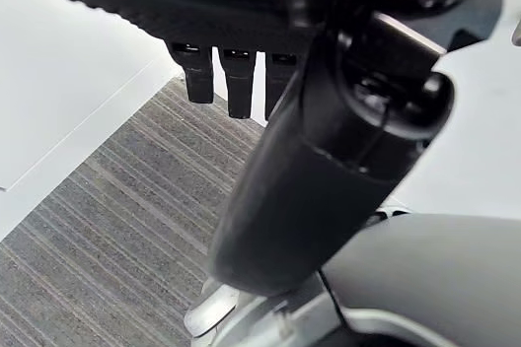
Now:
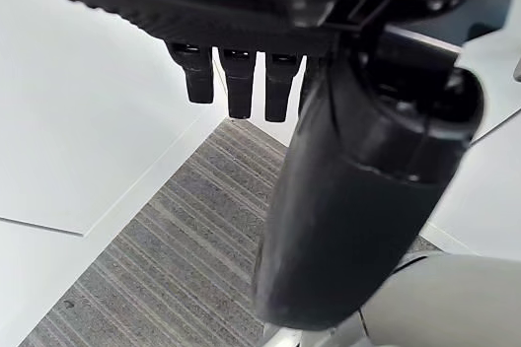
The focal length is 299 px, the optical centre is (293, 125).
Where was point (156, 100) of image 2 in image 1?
[86, 41]
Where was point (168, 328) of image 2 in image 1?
[103, 290]
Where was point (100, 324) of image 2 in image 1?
[27, 287]
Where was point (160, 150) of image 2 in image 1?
[95, 103]
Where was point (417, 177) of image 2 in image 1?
on the gripper
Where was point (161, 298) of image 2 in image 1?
[96, 260]
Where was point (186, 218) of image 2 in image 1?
[127, 179]
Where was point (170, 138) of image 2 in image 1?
[107, 90]
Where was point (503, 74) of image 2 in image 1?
out of view
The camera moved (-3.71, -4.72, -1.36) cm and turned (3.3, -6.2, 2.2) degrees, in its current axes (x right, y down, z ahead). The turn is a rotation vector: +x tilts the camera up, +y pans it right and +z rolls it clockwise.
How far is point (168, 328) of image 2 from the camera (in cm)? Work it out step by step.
In image 1: (103, 290)
Lens distortion: small
Corrected for the turn = (103, 290) rotated by (-3.3, 6.2, -2.2) degrees = (147, 309)
Disparity in x = 147 - 168 = -21 px
Pixels from centre = 147 - 293 = -146 px
Depth = (focal length * move right - pixels from centre * move ahead) / disparity = (299 * (-3.71) - (-146) * (-1.36)) / (-21) = (-1109.29 - 198.56) / (-21) = -1307.85 / (-21) = 62.3 cm
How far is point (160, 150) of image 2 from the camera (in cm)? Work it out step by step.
In image 1: (95, 103)
Lens distortion: small
Corrected for the turn = (95, 103) rotated by (-3.3, 6.2, -2.2) degrees = (139, 128)
Disparity in y = 128 - 150 = -22 px
Pixels from centre = 128 - 125 = 3 px
Depth = (focal length * move down - pixels from centre * move ahead) / disparity = (299 * (-4.72) - 3 * (-1.36)) / (-22) = (-1411.28 - (-4.08)) / (-22) = -1407.2 / (-22) = 64.0 cm
